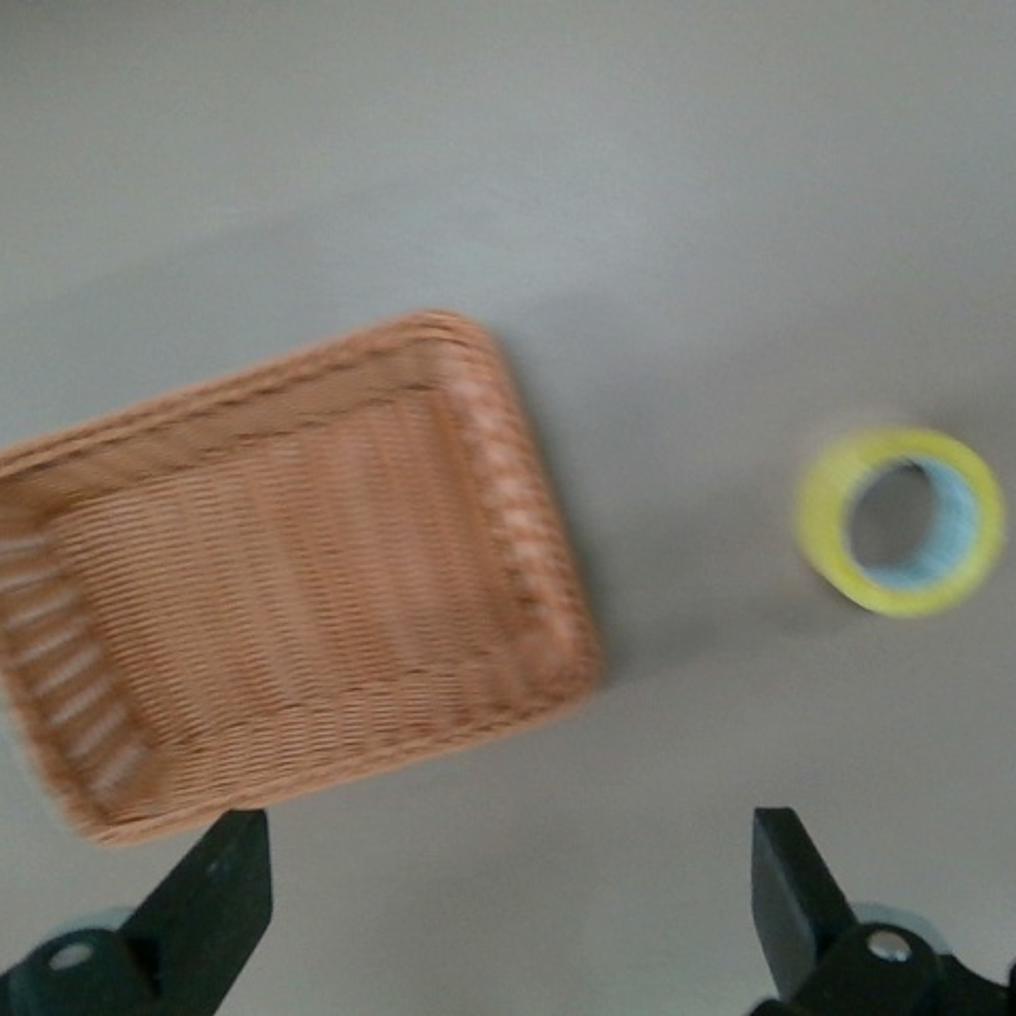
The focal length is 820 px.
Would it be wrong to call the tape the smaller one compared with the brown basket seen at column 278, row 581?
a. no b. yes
a
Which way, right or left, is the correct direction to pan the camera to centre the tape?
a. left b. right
b
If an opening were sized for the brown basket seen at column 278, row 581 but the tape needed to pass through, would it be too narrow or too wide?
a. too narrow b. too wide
b
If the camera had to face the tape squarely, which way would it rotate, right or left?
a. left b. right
b
